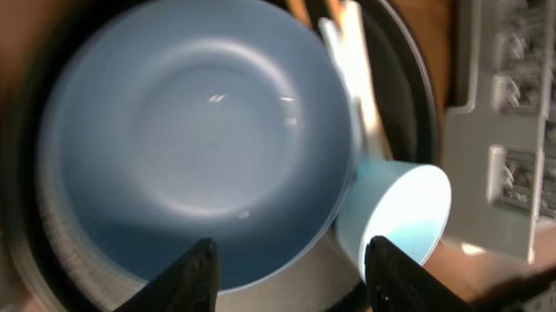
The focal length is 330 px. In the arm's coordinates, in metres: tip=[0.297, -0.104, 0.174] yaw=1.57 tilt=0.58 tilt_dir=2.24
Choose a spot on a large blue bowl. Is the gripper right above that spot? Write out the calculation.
Large blue bowl: at (196, 149)
Where the gripper would land: (185, 157)
Offset right in the picture ≈ 0.008 m
Offset up in the picture ≈ 0.005 m
Picture right, in the arm's axes = (cos(yaw), sin(yaw)) = (cos(1.57), sin(1.57)) = (0.001, 1.000)
Picture up, in the arm's axes = (-sin(yaw), cos(yaw)) = (-1.000, 0.001)
Move = offset right * picture right + offset up * picture up = 0.008 * (0.001, 1.000) + 0.005 * (-1.000, 0.001) = (-0.005, 0.008) m
Goal = tip + move = (0.297, -0.104) + (-0.005, 0.008) = (0.292, -0.096) m
Distance to move = sqrt((-0.005)^2 + 0.008^2) = 0.009 m
Lined up (within 0.02 m)? 0.009 < 0.02, so yes
